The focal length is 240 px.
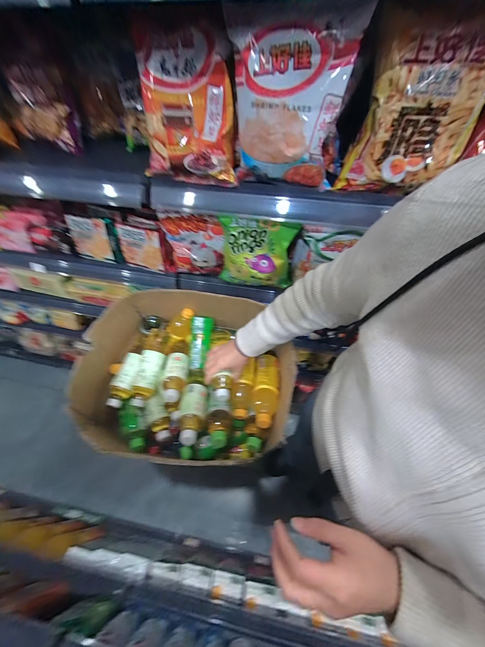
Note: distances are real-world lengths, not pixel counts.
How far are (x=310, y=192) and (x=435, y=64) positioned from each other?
0.635ft

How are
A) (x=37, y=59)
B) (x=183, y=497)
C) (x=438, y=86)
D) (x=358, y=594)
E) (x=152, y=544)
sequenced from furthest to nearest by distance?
(x=183, y=497), (x=152, y=544), (x=37, y=59), (x=438, y=86), (x=358, y=594)

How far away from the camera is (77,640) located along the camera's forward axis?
0.393 meters

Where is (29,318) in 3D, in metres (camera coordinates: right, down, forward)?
(-0.972, -0.023, 1.105)

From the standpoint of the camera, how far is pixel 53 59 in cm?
42.6

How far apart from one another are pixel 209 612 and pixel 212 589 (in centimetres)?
12.0

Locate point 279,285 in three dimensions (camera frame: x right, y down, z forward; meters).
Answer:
(0.092, -0.095, 0.606)

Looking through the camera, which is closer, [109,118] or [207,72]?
[207,72]

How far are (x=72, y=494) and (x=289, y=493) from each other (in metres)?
0.959

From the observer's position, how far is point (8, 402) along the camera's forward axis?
4.471 ft

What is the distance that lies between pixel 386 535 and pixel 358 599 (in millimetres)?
72

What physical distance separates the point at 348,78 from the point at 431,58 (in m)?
0.095

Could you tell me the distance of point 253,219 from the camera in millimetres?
465

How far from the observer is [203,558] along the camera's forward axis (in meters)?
0.827

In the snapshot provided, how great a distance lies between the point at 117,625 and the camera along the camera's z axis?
496 mm

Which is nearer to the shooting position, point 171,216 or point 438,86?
point 438,86

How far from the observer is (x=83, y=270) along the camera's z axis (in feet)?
2.369

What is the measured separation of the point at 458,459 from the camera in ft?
0.648

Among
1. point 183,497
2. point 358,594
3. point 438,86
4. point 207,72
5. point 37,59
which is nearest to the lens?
point 358,594

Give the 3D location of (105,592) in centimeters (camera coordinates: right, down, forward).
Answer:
(-33.3, 65.1, 58.7)

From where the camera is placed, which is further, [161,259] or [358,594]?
[161,259]

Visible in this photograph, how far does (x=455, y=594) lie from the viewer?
9.12 inches

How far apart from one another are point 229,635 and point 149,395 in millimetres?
572
